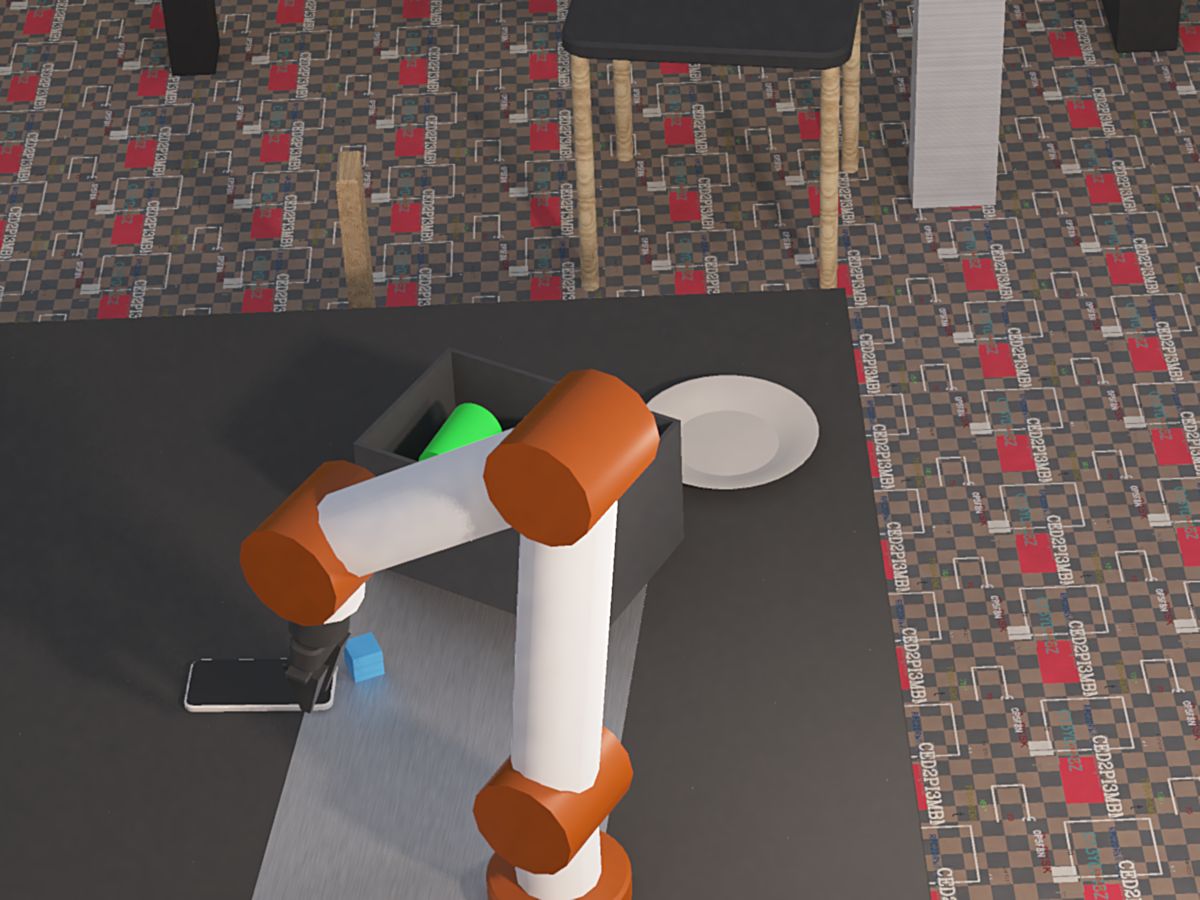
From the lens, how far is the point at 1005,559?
446.8cm

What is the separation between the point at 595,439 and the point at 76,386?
4.234 feet

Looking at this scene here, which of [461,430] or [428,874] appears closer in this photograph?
[428,874]

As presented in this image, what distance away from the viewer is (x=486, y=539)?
3.435 m

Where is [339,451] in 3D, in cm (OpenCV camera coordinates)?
(-30.8, 0.2, 372.5)

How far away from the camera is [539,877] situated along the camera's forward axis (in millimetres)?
3075

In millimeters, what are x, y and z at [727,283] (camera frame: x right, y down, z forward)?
(203, -265, 5025)

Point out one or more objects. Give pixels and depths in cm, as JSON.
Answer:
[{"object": "phone", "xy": [245, 687], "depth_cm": 339.2}, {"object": "plate", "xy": [738, 430], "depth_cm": 372.2}]

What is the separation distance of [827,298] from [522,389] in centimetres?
53.9

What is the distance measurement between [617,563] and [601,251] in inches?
68.43

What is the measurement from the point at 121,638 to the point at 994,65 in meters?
2.079

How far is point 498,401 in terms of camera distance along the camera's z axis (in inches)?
141.43

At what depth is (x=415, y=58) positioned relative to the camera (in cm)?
560.4

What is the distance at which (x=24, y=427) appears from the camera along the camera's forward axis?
3.784m

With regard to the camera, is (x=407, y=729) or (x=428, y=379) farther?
(x=428, y=379)

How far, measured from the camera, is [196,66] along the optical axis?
219.29 inches

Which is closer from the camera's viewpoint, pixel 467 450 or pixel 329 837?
pixel 467 450

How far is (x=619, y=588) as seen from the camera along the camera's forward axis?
345.2 centimetres
